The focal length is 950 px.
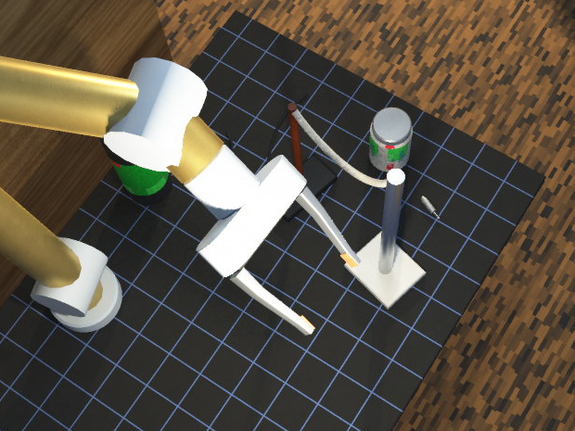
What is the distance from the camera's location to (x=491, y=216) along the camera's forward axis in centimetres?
149.3

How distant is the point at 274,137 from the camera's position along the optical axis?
1.56 meters

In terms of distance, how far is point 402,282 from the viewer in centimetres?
144.5

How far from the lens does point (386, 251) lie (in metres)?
1.36

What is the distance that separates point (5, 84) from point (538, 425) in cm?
149.3

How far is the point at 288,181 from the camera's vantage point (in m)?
1.04

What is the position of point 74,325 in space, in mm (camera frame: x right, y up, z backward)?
(-320, -166, -1430)

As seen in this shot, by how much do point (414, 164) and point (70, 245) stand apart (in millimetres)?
560

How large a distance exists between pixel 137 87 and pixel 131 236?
575mm

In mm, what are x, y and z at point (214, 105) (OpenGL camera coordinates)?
(-123, 186, -1597)

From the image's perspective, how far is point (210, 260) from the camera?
99.4 cm

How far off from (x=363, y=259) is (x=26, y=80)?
68.1 cm

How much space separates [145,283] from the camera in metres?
1.48

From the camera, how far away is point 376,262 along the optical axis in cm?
145.9

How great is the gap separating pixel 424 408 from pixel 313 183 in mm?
763

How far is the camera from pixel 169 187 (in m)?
1.53

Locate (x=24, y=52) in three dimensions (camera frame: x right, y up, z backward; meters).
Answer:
(-0.438, 0.272, -1.585)
